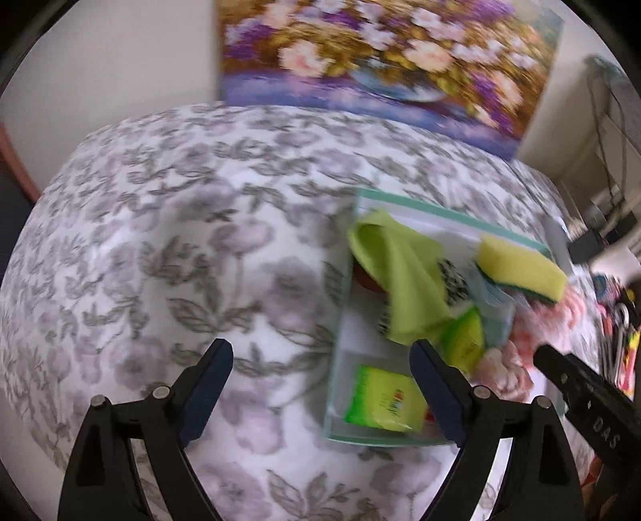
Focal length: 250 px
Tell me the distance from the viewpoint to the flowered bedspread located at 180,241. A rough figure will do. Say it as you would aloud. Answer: twenty-four centimetres
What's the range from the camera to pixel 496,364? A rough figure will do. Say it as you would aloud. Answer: sixteen centimetres
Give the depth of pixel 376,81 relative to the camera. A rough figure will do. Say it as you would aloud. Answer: thirty-one centimetres
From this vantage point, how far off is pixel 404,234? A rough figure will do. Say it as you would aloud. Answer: twenty-five centimetres
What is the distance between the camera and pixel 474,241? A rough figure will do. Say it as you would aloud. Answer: twenty-six centimetres
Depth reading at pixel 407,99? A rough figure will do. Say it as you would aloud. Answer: thirty-three centimetres
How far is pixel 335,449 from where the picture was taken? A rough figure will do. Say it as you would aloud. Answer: seventeen centimetres
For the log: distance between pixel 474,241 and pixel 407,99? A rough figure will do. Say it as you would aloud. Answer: twenty-seven centimetres
